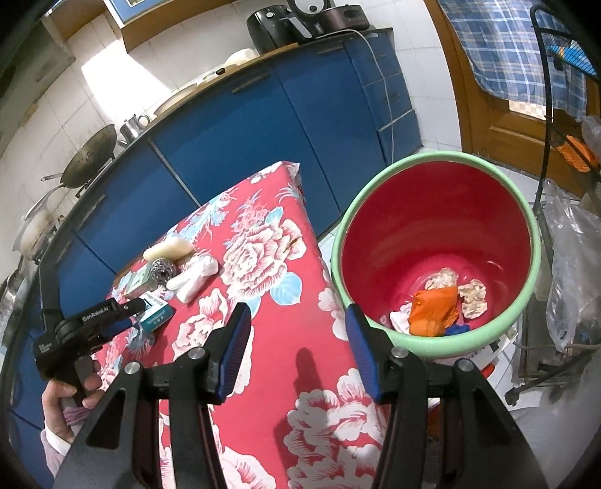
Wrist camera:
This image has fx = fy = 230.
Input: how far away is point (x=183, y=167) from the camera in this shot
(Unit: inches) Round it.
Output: Maybe 24 inches.
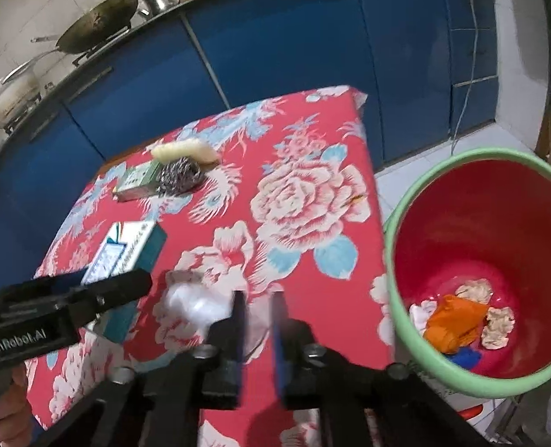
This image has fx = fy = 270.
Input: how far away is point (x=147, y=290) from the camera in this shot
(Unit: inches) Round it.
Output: Maybe 6 inches.
